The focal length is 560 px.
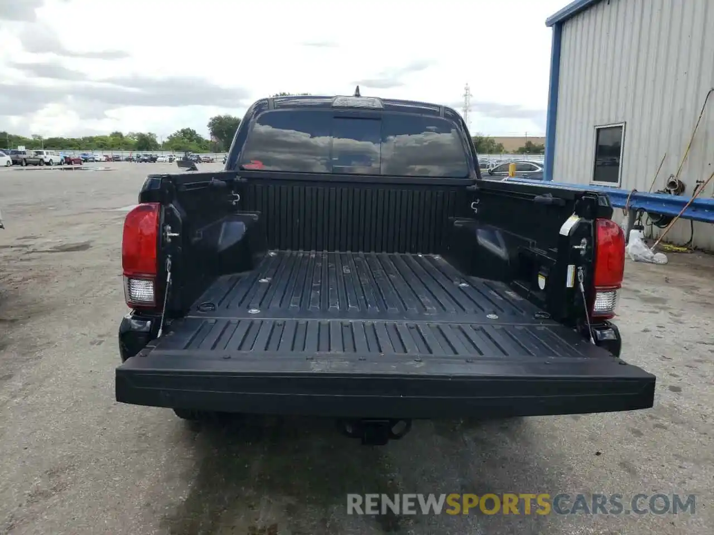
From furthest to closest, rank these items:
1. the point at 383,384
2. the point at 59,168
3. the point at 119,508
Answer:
the point at 59,168, the point at 119,508, the point at 383,384

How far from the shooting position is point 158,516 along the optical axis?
9.09 ft

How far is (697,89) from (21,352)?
36.0ft

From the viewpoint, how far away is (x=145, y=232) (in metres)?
2.67

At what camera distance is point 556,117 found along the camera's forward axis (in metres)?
15.2

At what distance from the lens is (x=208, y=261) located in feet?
11.6

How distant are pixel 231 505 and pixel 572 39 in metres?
14.7

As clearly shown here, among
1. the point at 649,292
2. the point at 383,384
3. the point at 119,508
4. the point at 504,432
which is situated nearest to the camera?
the point at 383,384

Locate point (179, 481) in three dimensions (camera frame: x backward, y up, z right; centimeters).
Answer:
(-307, -118, -98)

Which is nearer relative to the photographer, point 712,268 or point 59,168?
point 712,268

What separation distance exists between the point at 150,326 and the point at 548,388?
1.89 metres

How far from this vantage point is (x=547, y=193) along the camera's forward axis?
3148mm

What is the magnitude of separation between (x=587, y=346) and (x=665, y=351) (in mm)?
2999

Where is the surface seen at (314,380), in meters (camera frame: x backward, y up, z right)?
(-2.26, -0.46, -0.17)

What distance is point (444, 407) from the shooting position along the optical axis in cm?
230

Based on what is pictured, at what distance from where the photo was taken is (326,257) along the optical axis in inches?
183

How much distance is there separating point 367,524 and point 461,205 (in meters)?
2.80

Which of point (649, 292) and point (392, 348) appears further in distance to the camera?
point (649, 292)

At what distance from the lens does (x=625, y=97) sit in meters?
11.9

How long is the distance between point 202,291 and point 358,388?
4.87 ft

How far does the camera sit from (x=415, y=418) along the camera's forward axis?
235 centimetres

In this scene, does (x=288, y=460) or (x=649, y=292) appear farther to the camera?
(x=649, y=292)

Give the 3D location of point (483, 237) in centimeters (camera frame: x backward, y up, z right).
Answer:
(-407, 22, 93)
